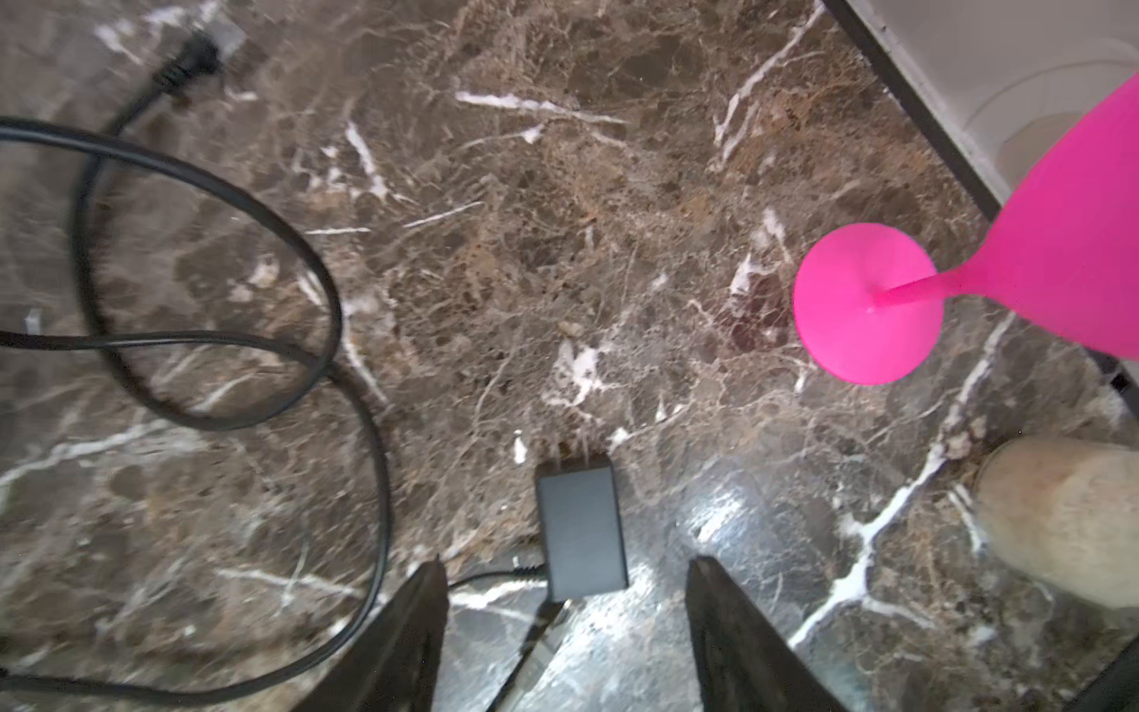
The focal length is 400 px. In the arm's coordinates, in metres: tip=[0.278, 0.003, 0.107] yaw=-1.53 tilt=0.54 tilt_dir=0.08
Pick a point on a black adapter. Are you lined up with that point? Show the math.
Black adapter: pixel (582, 530)
Spot straight below the gripper: (570, 490)
Error right in the image ≈ 0.004 m
Error up in the image ≈ -0.015 m
Image right, in the arm's axes = (cos(yaw), sin(yaw)) = (cos(-1.53), sin(-1.53)) = (0.041, -0.999)
Image up, in the arm's axes = (-sin(yaw), cos(yaw)) = (0.999, 0.041)
Move = error right × image right + error up × image up = 0.004 × (0.041, -0.999) + (-0.015) × (0.999, 0.041) = (-0.015, -0.005) m
Goal = tip + move = (0.278, 0.003) + (-0.015, -0.005) = (0.263, -0.002) m
Distance to move = √((-0.015)² + (-0.005)²) = 0.016 m
Lined up (within 0.02 m)? 0.016 < 0.02, so yes
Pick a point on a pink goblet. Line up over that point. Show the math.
Pink goblet: pixel (869, 301)
Spot straight below the gripper: (570, 490)
Error right in the image ≈ 0.146 m
Error up in the image ≈ 0.079 m
Image right, in the arm's axes = (cos(yaw), sin(yaw)) = (cos(-1.53), sin(-1.53)) = (0.041, -0.999)
Image up, in the arm's axes = (-sin(yaw), cos(yaw)) = (0.999, 0.041)
Move = error right × image right + error up × image up = 0.146 × (0.041, -0.999) + 0.079 × (0.999, 0.041) = (0.085, -0.143) m
Goal = tip + move = (0.278, 0.003) + (0.085, -0.143) = (0.363, -0.140) m
Distance to move = √(0.085² + (-0.143)²) = 0.166 m
Lined up already (within 0.02 m)? 0.166 ≥ 0.02, so no
